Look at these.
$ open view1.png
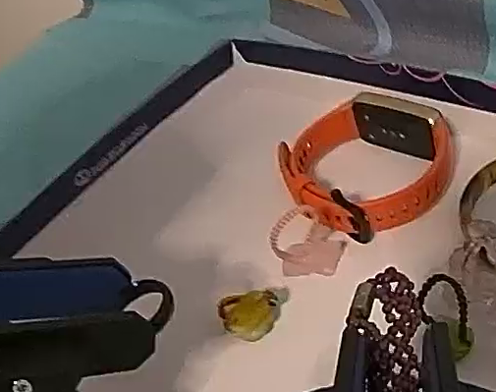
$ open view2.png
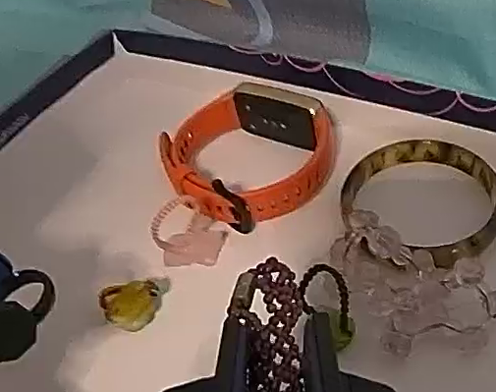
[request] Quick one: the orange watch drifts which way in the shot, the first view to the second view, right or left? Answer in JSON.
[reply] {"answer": "left"}
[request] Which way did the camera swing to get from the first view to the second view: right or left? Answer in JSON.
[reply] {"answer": "right"}
